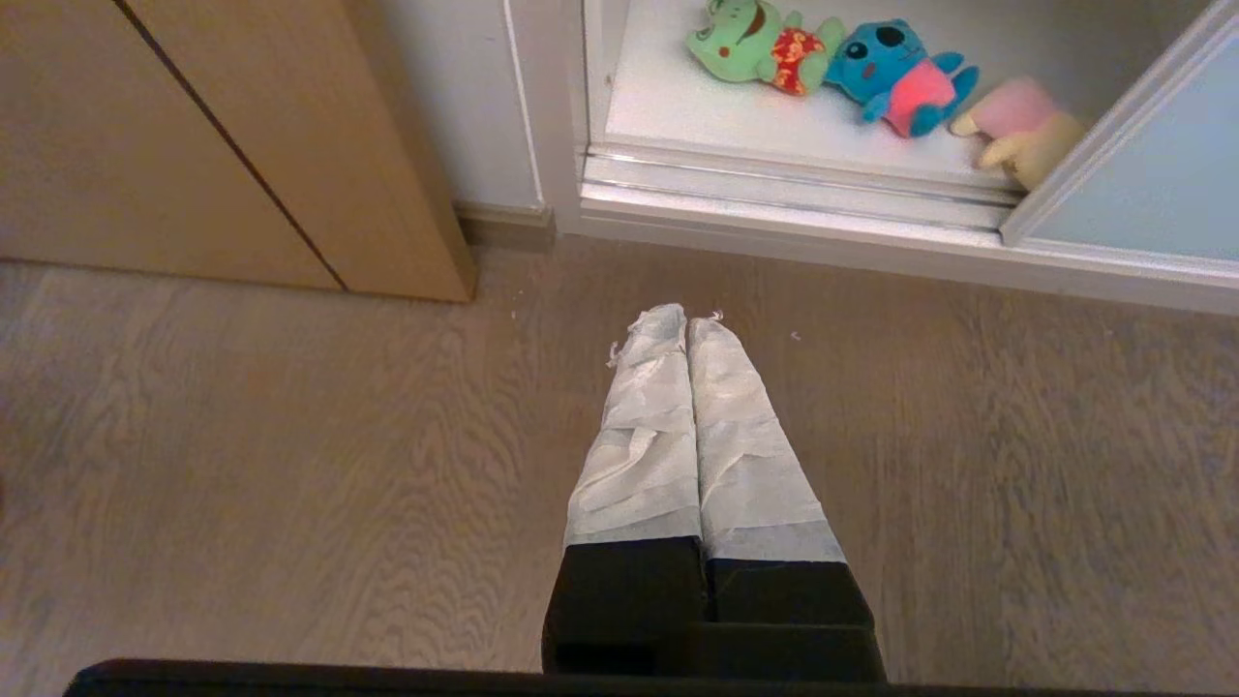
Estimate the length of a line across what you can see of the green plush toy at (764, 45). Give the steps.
Actual size ~ 17.5 cm
Opposite edges: (700, 30), (828, 60)
Size in the image = sqrt((828 - 700)**2 + (60 - 30)**2) = 131 px
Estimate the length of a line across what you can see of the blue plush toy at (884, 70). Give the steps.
Actual size ~ 17.1 cm
Opposite edges: (841, 45), (953, 112)
Size in the image = sqrt((953 - 841)**2 + (112 - 45)**2) = 131 px
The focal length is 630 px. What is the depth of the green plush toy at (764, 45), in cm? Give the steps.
Depth = focal length * actual size / size in the image = 630 * 17.5 / 131 = 84.2 cm
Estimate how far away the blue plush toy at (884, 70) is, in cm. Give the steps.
Depth = focal length * actual size / size in the image = 630 * 17.1 / 131 = 82.2 cm
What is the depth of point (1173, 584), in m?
0.707
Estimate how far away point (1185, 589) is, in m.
0.705
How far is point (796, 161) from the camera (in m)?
0.837
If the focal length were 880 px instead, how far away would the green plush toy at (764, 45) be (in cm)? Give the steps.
Depth = focal length * actual size / size in the image = 880 * 17.5 / 131 = 117.6 cm
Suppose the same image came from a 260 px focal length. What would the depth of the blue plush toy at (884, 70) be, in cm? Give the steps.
Depth = focal length * actual size / size in the image = 260 * 17.1 / 131 = 33.9 cm
